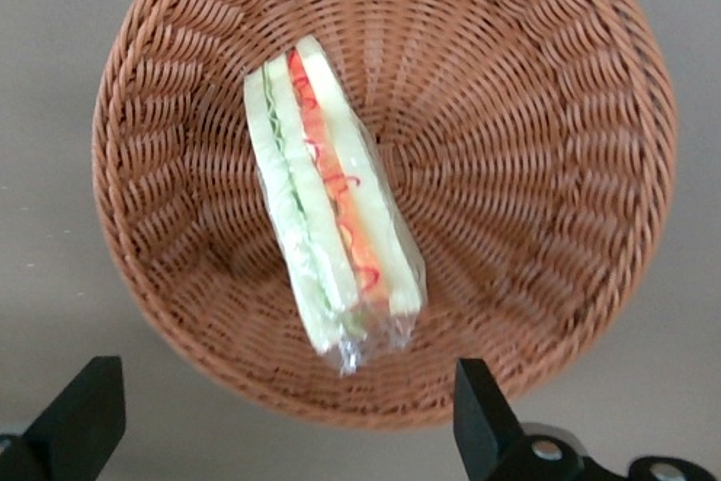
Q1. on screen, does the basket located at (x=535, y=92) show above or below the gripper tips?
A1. Above.

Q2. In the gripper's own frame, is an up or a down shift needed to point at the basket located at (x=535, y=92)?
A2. Up.

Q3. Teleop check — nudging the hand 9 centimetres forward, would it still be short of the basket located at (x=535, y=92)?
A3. Yes.

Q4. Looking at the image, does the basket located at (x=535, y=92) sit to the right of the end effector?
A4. Yes.

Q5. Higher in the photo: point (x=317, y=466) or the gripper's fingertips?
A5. The gripper's fingertips.

